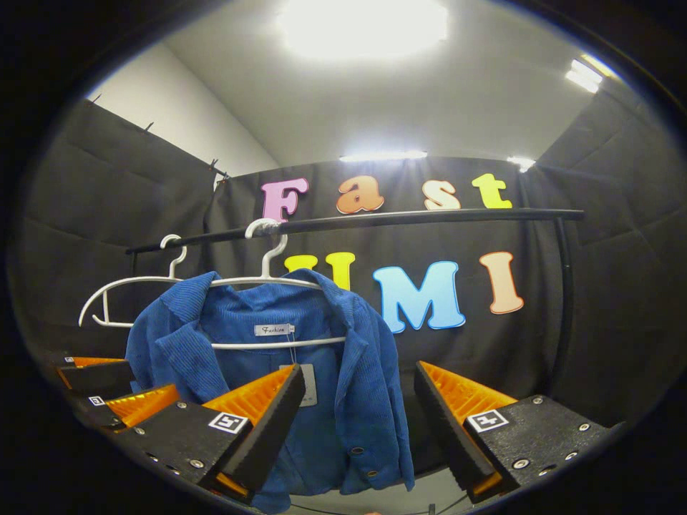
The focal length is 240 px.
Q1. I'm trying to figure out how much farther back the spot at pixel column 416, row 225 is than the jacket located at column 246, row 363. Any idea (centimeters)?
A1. 69.2 cm

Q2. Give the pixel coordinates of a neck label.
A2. column 273, row 330

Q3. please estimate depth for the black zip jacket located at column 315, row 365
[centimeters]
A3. not in this picture

